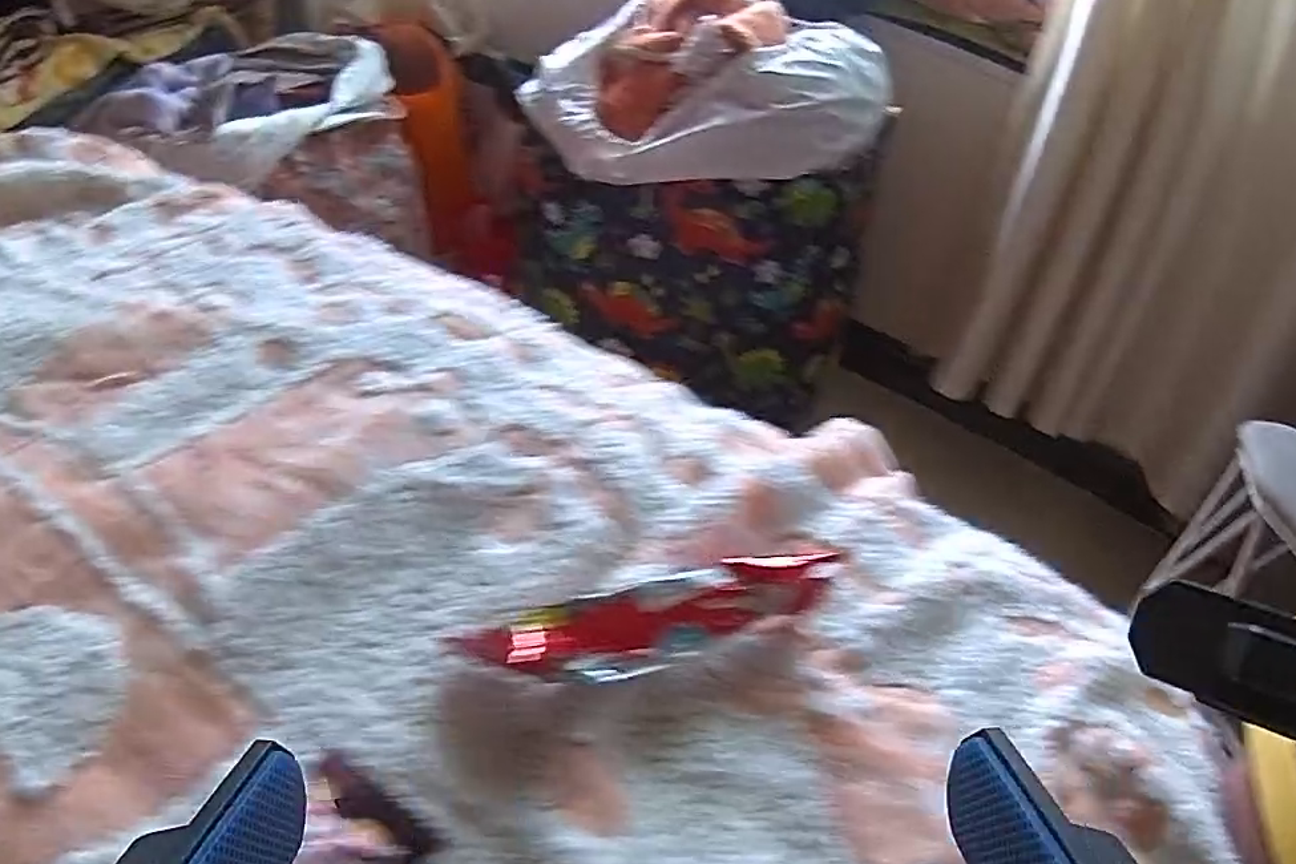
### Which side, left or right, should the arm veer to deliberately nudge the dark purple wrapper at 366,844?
left

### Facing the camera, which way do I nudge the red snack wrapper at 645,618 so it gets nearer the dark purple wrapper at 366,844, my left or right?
right

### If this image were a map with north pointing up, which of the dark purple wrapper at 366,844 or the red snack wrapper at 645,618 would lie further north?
the red snack wrapper

